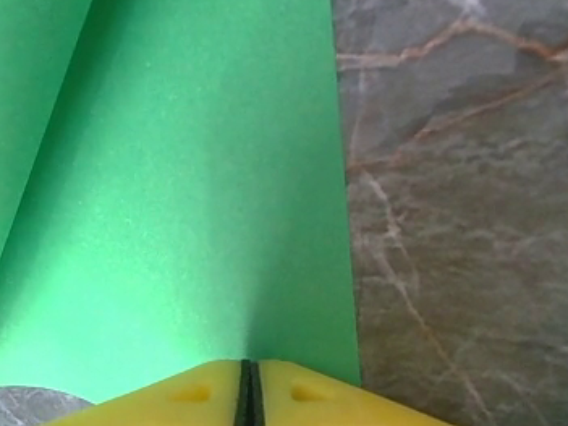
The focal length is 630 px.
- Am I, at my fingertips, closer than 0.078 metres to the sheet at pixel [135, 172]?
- Yes
